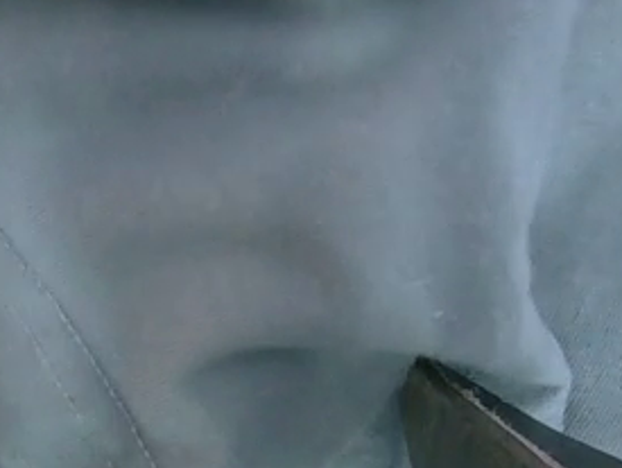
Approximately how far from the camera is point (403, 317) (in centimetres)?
13.3

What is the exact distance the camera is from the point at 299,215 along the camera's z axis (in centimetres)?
12.8

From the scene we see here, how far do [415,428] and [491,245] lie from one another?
3.3 centimetres

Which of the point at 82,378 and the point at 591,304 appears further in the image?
the point at 591,304

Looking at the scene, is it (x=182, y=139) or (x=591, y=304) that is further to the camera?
(x=591, y=304)

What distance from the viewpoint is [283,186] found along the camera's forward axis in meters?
0.127

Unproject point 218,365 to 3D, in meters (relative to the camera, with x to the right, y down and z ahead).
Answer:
(-0.014, 0.020, 0.131)

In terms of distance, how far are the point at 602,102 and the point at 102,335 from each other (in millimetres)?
82

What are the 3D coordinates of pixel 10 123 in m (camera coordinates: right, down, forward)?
(-0.042, -0.016, 0.121)

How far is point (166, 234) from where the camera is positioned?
0.126m

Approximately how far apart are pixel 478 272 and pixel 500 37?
1.31 inches

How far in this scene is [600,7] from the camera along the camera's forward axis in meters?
0.134

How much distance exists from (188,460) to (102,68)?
0.196 ft

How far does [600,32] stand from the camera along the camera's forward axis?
0.444 feet

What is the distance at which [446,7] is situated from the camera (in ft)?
0.415

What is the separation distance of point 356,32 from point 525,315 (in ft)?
0.163

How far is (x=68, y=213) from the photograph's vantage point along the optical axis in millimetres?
124

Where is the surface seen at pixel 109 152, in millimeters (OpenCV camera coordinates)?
(-29, -12, 124)

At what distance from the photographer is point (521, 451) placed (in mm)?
106

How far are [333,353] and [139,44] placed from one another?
0.054 m
